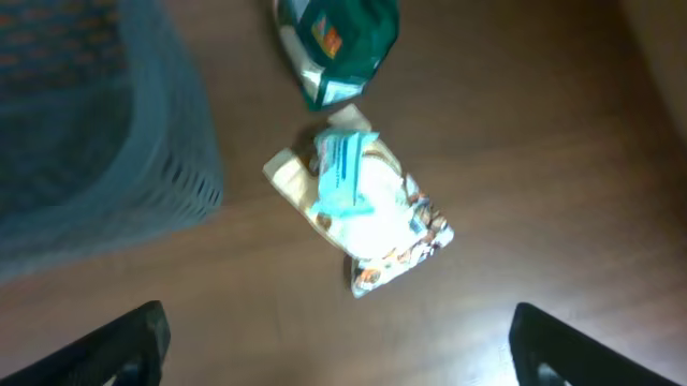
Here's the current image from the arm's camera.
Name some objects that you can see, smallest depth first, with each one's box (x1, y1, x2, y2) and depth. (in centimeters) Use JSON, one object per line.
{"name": "green snack bag", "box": [275, 0, 398, 110], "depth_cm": 38.4}
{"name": "light blue packet", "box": [311, 129, 379, 218], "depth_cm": 41.6}
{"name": "crumpled snack wrapper", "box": [263, 104, 454, 297], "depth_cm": 46.0}

